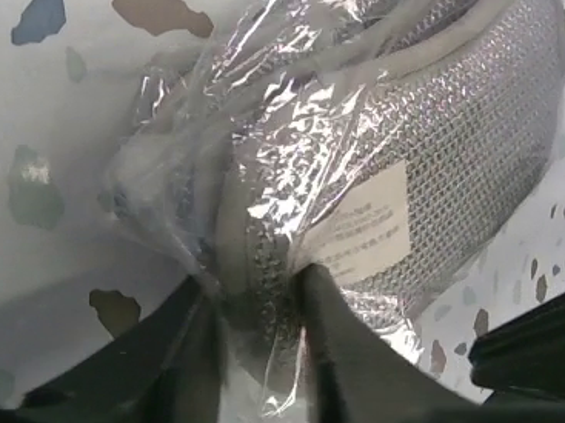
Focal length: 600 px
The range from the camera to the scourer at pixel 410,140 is 5.8in.
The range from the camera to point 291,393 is 5.9in.
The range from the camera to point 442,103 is 6.0in.
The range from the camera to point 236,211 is 5.0in.
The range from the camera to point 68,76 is 5.7in.
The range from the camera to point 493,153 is 6.8in.
